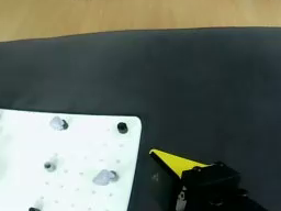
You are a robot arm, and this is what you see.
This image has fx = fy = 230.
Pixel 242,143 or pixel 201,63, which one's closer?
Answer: pixel 242,143
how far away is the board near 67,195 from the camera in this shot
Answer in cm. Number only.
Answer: 24.9
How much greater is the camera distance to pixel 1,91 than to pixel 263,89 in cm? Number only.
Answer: 6.6
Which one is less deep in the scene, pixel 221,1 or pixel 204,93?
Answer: pixel 204,93
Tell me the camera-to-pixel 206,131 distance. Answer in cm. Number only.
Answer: 27.8
